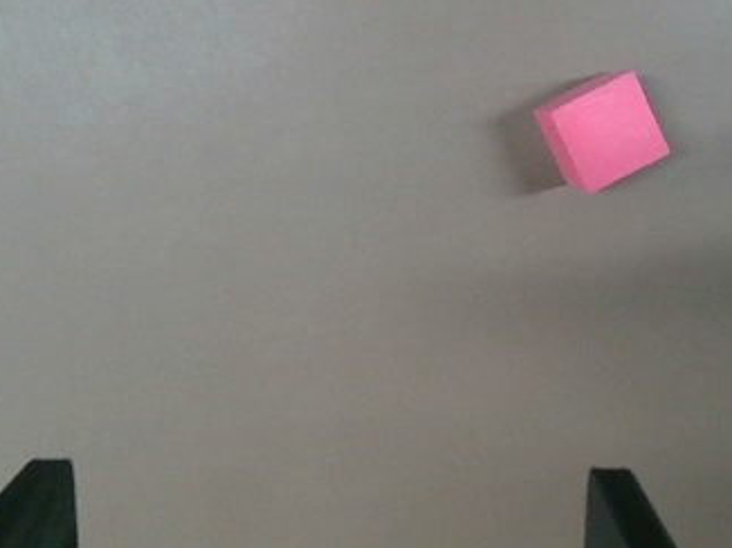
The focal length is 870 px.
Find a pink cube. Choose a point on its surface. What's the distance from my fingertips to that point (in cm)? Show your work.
Where the fingertips would meet: pixel (331, 516), depth ≈ 16.4 cm
Pink cube: pixel (600, 126), depth ≈ 55.4 cm
Forward = object depth - fingertip depth = 55.4 - 16.4 = 39.0 cm
Right of the fingertips ≈ 14.7 cm
Down from the fingertips ≈ -10.1 cm
Total distance = √(forward² + right² + down²) = √(39.0² + 14.7² + (-10.1)²) = 42.9 cm
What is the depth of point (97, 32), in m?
0.603
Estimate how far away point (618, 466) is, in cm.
64.3
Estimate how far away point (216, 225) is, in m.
0.619
